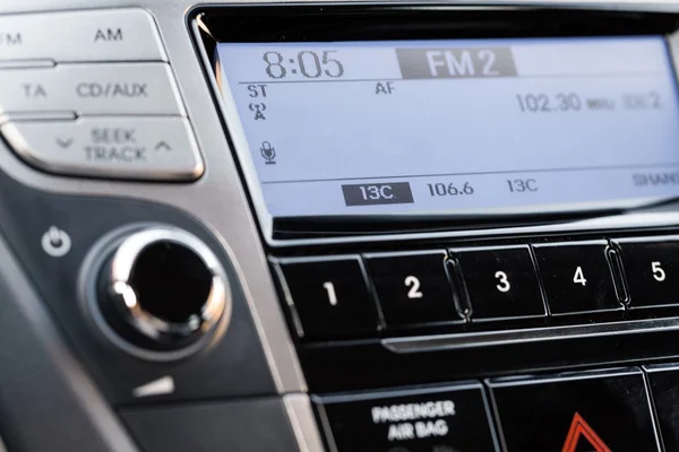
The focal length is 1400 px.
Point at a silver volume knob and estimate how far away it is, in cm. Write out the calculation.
Position in the image: (162, 293)
Edge pixels: (99, 274), (229, 313)
Span in pixels = √((229 - 99)² + (313 - 274)²) = 136 px
Physical span ≈ 2.7 cm
Depth = focal length · physical span / span in pixels = 1400 · 2.7 / 136 = 27.8 cm
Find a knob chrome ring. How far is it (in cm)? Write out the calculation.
Position in the image: (208, 313)
Edge pixels: (82, 267), (229, 321)
Span in pixels = √((229 - 82)² + (321 - 267)²) = 157 px
Physical span ≈ 3.2 cm
Depth = focal length · physical span / span in pixels = 1400 · 3.2 / 157 = 28.5 cm
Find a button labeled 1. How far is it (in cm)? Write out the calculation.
Position in the image: (329, 297)
Edge pixels: (278, 261), (376, 331)
Span in pixels = √((376 - 278)² + (331 - 261)²) = 120 px
Physical span ≈ 2.5 cm
Depth = focal length · physical span / span in pixels = 1400 · 2.5 / 120 = 29.2 cm
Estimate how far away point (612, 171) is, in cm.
33.7
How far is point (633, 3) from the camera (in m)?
0.346
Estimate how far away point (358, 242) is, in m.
0.305
